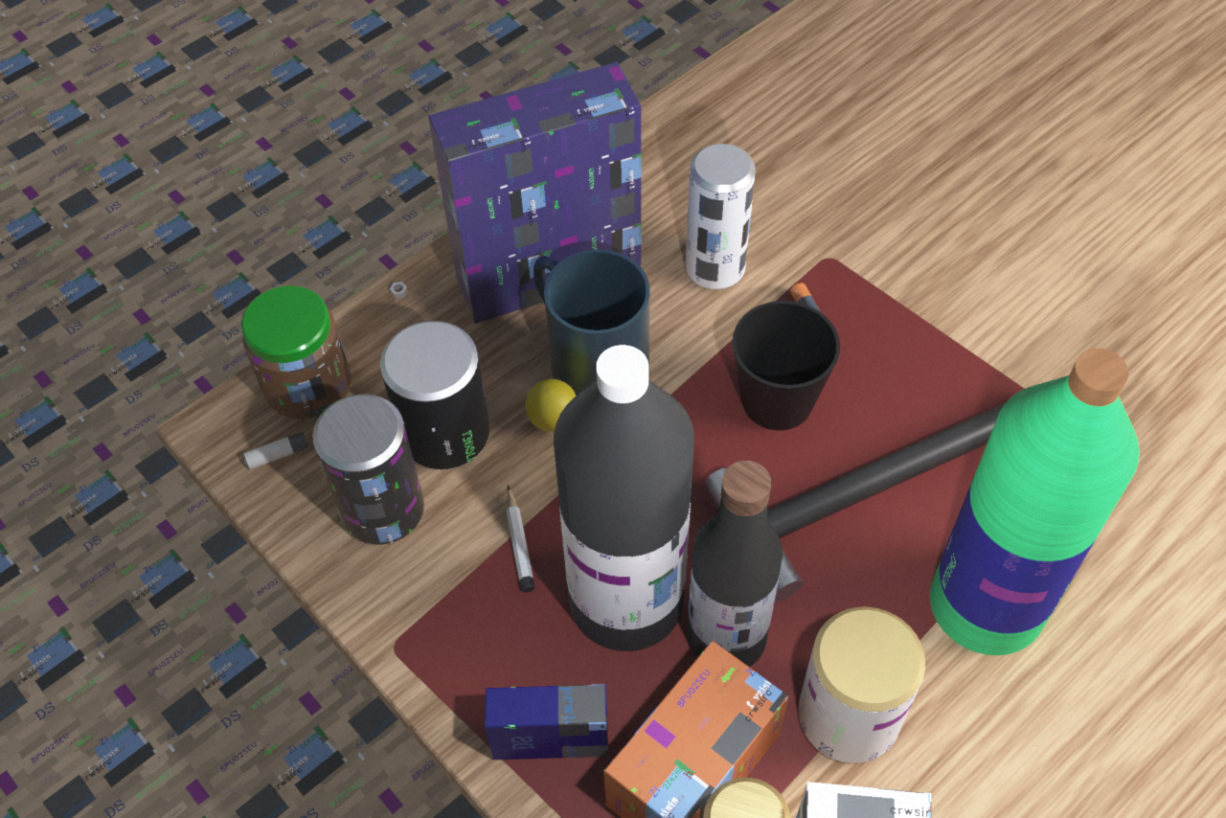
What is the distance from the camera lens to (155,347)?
86.35 inches

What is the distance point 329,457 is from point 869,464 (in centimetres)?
41.8

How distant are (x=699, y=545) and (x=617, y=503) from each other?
0.313ft

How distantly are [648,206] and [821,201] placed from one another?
0.158 meters

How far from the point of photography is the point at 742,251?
1.196 m

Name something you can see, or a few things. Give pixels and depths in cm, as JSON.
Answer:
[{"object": "bottle", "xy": [624, 503], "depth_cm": 85.4}, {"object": "box", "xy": [538, 182], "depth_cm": 109.6}]

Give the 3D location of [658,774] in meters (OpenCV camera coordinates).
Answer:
(0.030, 0.239, 0.916)

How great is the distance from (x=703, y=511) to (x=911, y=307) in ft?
0.897

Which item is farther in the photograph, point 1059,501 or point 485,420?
point 485,420

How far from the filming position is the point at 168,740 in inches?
72.64

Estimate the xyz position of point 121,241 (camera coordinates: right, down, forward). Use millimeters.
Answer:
(-813, -276, 2311)

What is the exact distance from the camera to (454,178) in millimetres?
1058

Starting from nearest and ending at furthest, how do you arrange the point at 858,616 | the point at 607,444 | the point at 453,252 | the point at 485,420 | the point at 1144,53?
the point at 607,444
the point at 858,616
the point at 485,420
the point at 453,252
the point at 1144,53

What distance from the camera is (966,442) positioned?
111.4cm

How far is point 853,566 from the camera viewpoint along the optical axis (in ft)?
3.544

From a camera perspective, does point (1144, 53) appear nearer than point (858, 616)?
No

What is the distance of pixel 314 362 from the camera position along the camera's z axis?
110.2 centimetres

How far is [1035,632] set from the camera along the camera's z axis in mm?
1022
